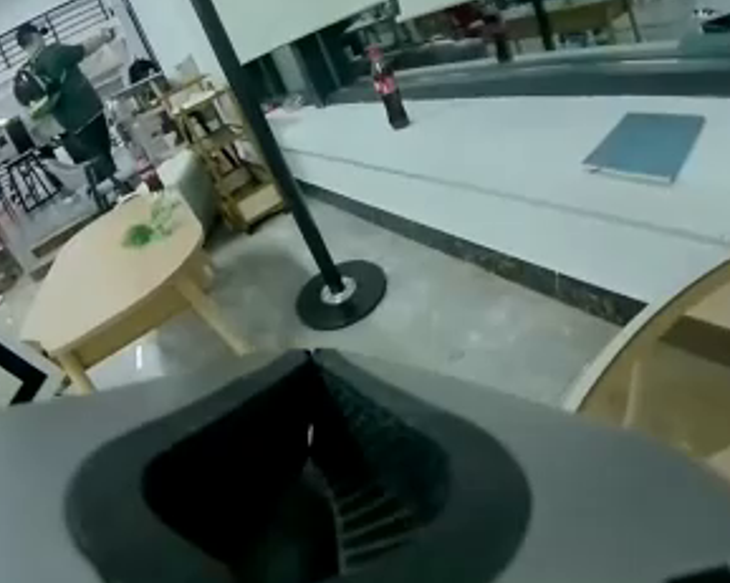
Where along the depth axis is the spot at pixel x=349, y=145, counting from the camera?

It's about 121.3cm away.

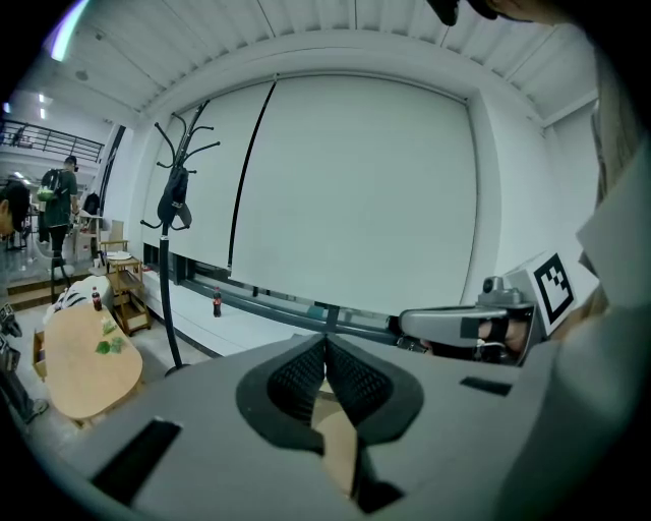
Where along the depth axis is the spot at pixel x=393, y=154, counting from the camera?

It's about 85.1cm away.

